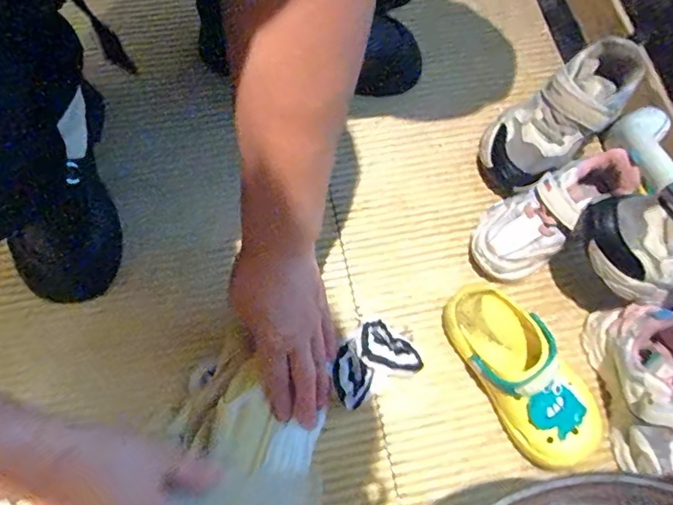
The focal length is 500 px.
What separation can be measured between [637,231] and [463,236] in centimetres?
16.1

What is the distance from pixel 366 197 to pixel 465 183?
11.2 cm

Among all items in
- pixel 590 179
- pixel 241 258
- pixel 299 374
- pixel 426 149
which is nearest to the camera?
pixel 241 258

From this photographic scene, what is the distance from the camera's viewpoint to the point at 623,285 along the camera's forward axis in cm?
43.4

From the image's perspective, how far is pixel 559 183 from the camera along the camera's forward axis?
470mm

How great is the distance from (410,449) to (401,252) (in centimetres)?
19.2

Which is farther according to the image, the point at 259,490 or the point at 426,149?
the point at 426,149

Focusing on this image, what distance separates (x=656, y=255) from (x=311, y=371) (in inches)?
12.01

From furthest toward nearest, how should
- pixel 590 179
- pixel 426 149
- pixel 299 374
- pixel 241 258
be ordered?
1. pixel 426 149
2. pixel 590 179
3. pixel 299 374
4. pixel 241 258

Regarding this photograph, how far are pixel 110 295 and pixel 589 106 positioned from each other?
0.510m

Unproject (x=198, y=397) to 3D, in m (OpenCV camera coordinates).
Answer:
(-0.126, 0.132, 0.460)

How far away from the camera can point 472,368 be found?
0.463 meters

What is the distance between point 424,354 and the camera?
1.600ft

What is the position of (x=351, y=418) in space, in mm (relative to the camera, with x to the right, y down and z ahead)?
(14, 152, 462)

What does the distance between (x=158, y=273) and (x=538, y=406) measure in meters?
0.376

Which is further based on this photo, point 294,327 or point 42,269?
point 42,269

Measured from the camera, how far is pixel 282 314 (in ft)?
1.297

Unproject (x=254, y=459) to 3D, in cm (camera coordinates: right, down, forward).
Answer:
(-7.0, 17.8, 43.3)

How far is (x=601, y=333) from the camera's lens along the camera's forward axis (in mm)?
476

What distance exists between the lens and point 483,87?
601 mm

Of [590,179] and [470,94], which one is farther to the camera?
[470,94]

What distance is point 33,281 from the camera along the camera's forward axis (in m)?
0.496

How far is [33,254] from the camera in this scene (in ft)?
1.639
